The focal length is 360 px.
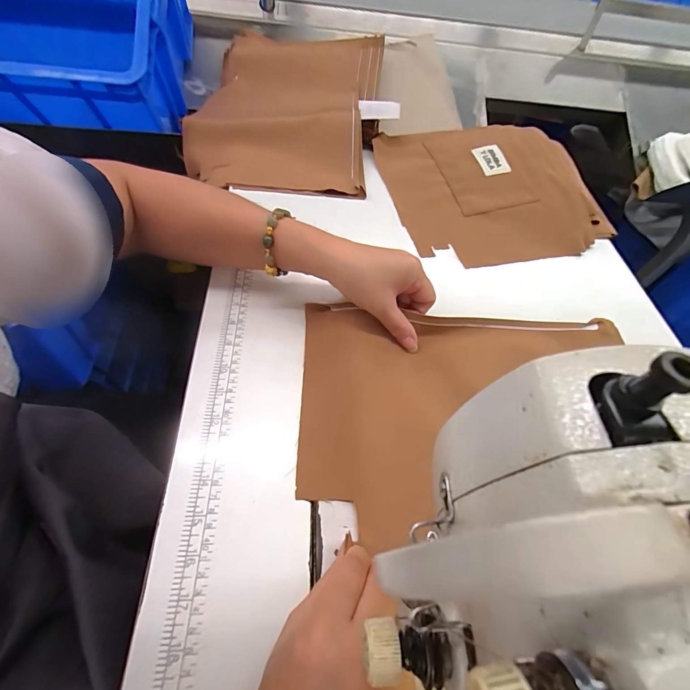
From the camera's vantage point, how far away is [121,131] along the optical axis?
1.764ft

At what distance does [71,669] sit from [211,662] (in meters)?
0.217

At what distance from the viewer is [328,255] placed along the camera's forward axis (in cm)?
32.5

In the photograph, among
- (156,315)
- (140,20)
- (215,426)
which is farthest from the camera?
(156,315)

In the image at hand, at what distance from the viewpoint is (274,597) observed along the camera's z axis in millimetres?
243

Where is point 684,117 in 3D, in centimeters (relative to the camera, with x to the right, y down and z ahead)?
(80.0, -53.5, 83.8)

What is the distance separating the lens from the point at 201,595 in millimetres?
238

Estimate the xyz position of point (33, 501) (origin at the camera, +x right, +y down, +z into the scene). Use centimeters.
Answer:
(-27.6, 13.9, 31.5)

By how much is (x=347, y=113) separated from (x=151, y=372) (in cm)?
73.6

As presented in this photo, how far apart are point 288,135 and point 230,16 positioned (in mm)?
447

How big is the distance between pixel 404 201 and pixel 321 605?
0.485m

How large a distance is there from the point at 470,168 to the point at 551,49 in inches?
22.25

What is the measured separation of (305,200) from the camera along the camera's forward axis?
1.613ft

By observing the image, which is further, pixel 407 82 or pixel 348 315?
pixel 407 82

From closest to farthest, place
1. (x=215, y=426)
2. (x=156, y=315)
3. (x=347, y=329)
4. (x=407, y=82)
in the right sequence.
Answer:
(x=215, y=426) → (x=347, y=329) → (x=407, y=82) → (x=156, y=315)

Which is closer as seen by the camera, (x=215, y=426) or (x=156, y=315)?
(x=215, y=426)

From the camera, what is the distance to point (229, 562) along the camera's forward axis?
25.1cm

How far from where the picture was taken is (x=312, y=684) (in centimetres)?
16.6

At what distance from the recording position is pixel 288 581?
24.8 cm

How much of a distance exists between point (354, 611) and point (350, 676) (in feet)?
0.094

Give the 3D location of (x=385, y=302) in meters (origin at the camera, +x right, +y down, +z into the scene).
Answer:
(0.038, -0.040, 0.334)

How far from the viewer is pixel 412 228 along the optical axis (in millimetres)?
486

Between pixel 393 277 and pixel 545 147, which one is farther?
pixel 545 147
